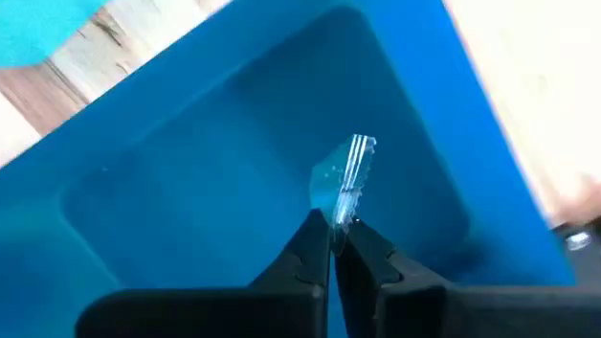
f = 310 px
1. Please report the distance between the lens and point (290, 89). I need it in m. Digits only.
0.185
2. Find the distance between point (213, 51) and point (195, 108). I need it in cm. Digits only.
5.0
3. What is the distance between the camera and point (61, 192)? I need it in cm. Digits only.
20.8
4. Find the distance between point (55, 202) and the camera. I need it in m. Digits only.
0.209
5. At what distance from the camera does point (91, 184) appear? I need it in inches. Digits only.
8.2
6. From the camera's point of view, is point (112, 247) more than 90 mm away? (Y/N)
Y
